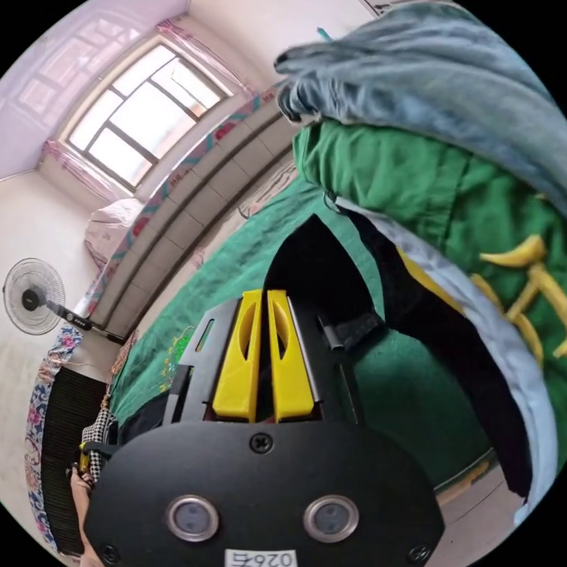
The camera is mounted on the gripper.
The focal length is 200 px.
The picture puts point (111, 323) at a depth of 1.53m.
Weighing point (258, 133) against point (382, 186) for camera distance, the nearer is point (382, 186).
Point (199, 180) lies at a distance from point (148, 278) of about 0.97m.
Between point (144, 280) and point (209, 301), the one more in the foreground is point (209, 301).
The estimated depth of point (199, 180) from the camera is 1.32m.
